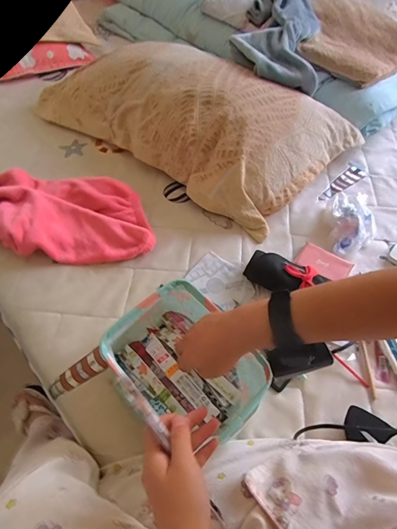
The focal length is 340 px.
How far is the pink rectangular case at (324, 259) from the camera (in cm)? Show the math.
Edges: (299, 252), (349, 275)
True size ≈ 11.0 cm
Apparent size = √((349 − 299)² + (275 − 252)²) = 55 px
Distance = focal length × true size ÷ apparent size = 340 × 11.0 ÷ 55 = 68.0 cm
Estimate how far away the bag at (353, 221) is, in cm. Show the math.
Edges: (349, 193), (349, 256)
True size ≈ 13.3 cm
Apparent size = 256 − 193 = 63 px
Distance = focal length × true size ÷ apparent size = 340 × 13.3 ÷ 63 = 71.8 cm
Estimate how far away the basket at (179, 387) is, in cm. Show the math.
Edges: (130, 310), (245, 425)
True size ≈ 23.8 cm
Apparent size = √((245 − 130)² + (425 − 310)²) = 163 px
Distance = focal length × true size ÷ apparent size = 340 × 23.8 ÷ 163 = 49.6 cm
